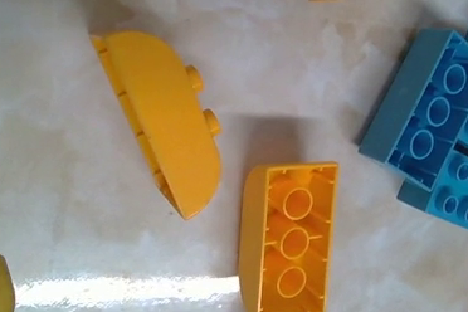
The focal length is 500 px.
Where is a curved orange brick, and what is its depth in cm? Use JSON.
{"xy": [164, 122], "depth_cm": 15.1}
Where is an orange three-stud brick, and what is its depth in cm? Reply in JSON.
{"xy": [289, 243], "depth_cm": 19.6}
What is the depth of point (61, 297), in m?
0.177
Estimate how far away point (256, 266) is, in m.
0.187
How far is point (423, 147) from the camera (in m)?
0.215
